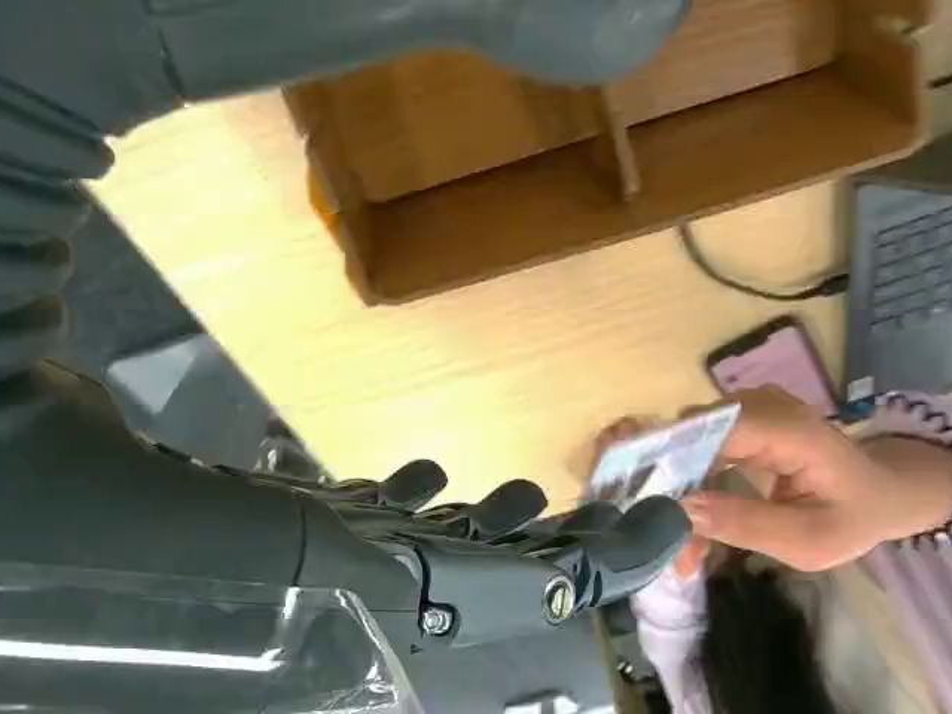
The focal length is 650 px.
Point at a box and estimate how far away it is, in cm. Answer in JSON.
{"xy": [491, 171], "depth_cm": 26.0}
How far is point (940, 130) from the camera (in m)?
0.361
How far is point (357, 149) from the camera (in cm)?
25.3
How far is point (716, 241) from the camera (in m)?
0.405
